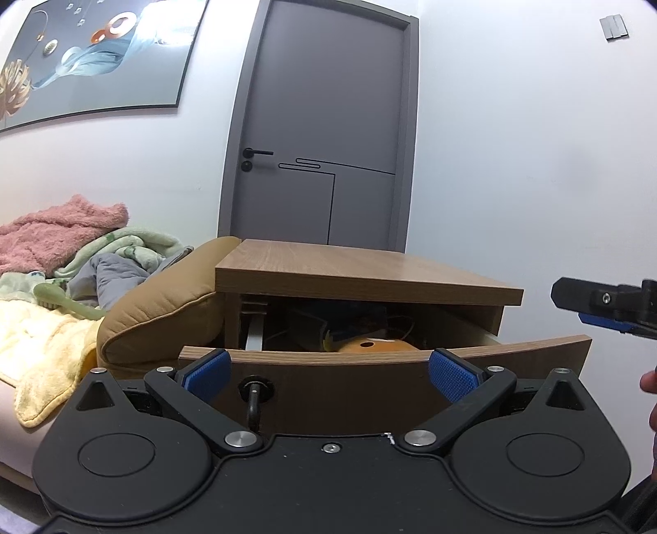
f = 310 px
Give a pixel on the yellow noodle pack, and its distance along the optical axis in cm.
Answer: not in view
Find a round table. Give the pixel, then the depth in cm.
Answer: not found
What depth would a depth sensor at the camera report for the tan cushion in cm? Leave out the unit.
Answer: 27.4
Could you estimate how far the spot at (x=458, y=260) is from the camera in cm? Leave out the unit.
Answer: 114.9
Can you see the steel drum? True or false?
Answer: false
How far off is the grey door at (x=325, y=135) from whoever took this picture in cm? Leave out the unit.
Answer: 142.0
